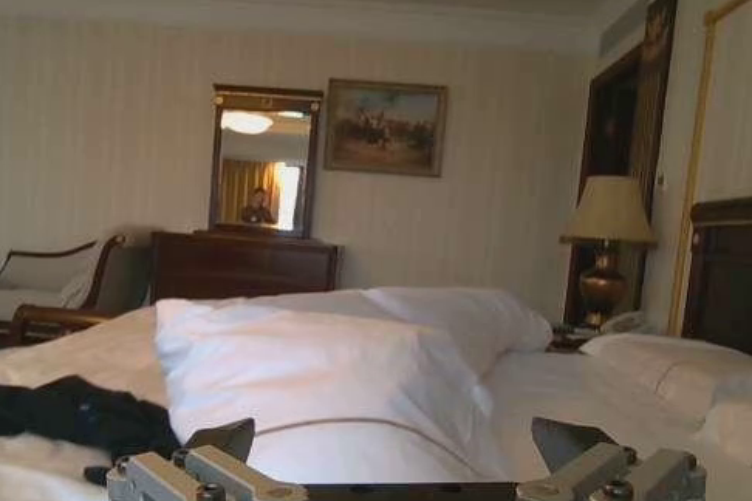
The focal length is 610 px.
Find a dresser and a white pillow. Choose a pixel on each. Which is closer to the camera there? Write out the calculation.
Dresser: at (201, 263), depth ~ 365.7 cm
White pillow: at (693, 374), depth ~ 157.9 cm
Depths: 157.9 < 365.7
Closer to the camera: white pillow
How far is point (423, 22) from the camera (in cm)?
391.0
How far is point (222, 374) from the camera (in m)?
0.738
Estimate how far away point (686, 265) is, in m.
2.437
